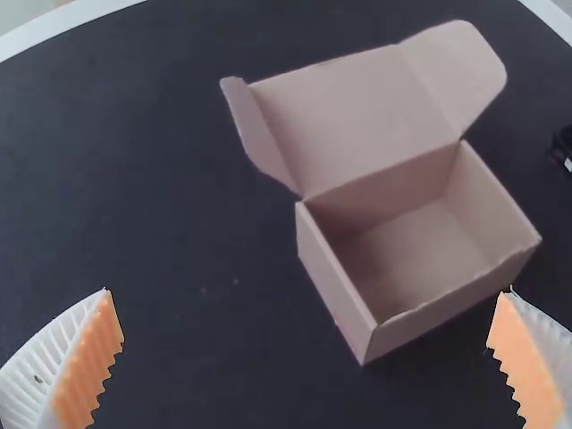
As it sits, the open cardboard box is 16.8 centimetres tall.
